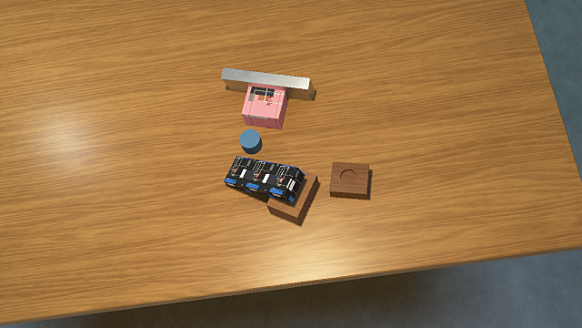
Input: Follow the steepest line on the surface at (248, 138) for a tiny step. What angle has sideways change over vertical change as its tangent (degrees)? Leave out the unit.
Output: 90
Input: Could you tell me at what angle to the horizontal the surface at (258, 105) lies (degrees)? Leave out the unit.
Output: 0
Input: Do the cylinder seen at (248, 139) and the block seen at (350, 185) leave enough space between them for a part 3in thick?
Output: Yes
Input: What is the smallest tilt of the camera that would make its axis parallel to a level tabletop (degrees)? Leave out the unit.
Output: 67
